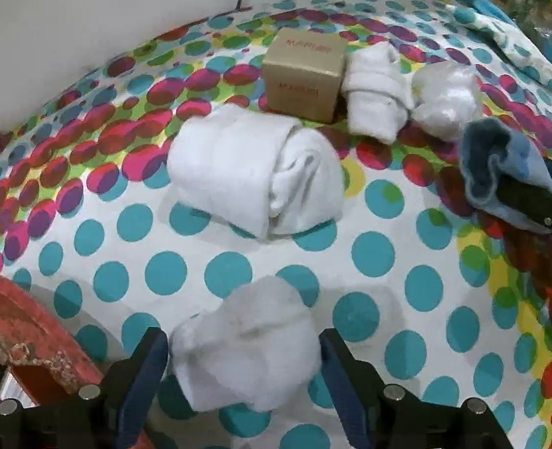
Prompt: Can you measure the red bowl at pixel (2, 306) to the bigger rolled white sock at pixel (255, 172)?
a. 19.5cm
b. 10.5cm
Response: a

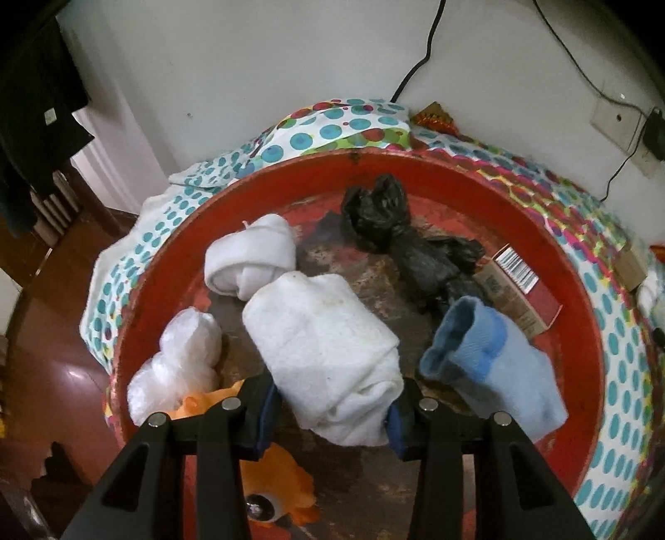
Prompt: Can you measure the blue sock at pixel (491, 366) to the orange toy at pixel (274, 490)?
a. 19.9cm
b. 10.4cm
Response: b

